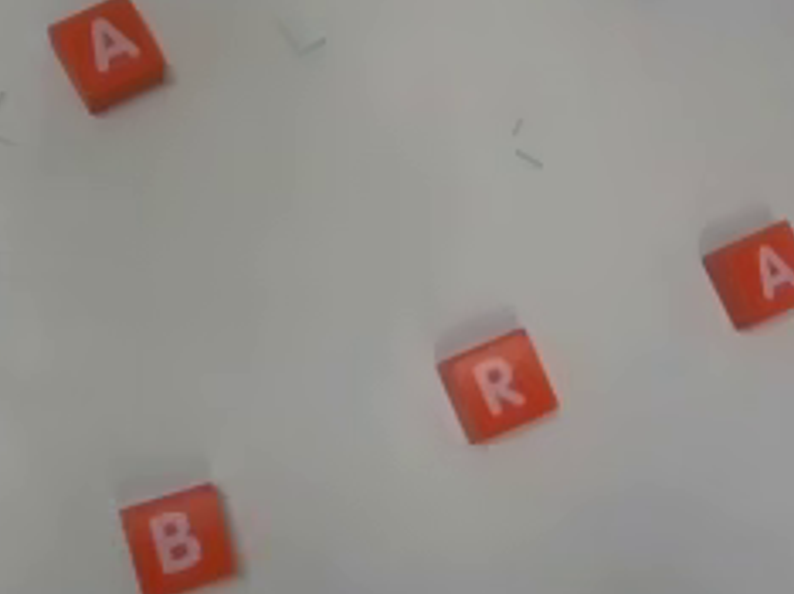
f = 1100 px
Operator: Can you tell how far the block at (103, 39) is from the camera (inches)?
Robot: ~14.4 inches.
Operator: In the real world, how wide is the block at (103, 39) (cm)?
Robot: ~2.9 centimeters.
